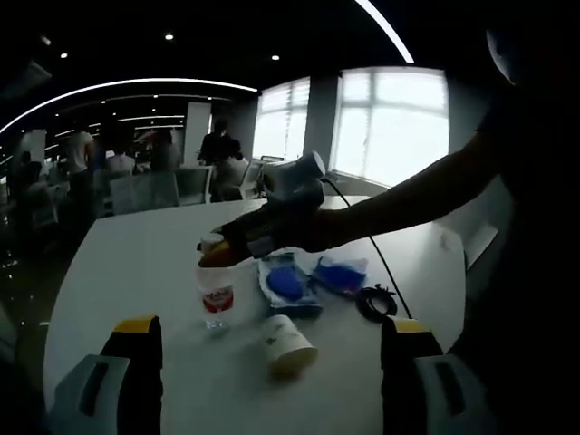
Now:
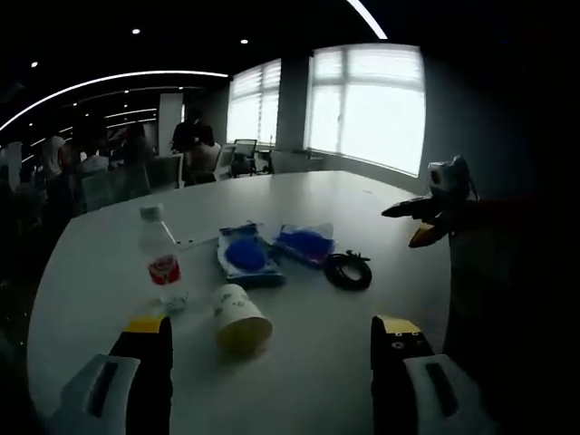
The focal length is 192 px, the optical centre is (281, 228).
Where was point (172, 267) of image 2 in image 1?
[227, 298]
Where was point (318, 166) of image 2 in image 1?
[343, 190]
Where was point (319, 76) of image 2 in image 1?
[347, 98]
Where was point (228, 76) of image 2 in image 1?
[257, 91]
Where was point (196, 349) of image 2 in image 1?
[243, 372]
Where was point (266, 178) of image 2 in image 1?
hidden
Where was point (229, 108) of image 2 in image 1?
[257, 123]
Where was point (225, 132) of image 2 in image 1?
[251, 147]
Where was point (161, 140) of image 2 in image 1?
[187, 148]
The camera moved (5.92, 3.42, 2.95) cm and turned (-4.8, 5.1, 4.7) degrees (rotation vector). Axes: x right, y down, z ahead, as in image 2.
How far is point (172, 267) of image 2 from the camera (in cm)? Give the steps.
In image 1: (227, 298)
Lens distortion: too large to triangulate
Estimated depth ≈ 24.0 cm
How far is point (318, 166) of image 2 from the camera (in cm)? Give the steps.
In image 1: (343, 190)
Lens distortion: small
With the camera's turn undone = (343, 190) rotated by (4.8, -5.1, -4.7) degrees = (322, 170)
Disparity in x = 322 - 318 = 4 px, too small to triangulate
Estimated depth ≈ 250.4 cm
